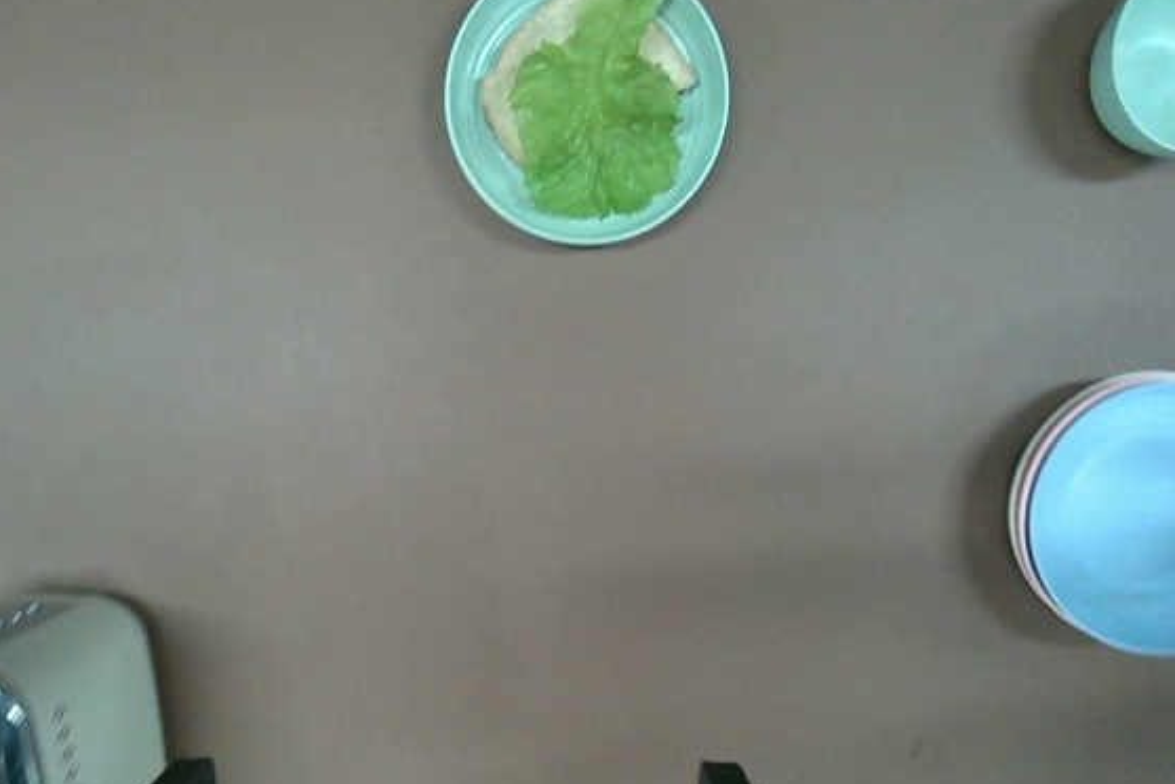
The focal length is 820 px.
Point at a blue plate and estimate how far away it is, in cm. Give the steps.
Position in the image: (1102, 504)
Opposite edges: (1101, 401), (1101, 639)
Size in the image = 639 - 401 = 238 px
True size ≈ 17.9 cm
Distance = focal length × true size / size in the image = 820 × 17.9 / 238 = 61.7 cm
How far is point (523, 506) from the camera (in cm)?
63.1
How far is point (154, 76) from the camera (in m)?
0.588
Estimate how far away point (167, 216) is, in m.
0.601
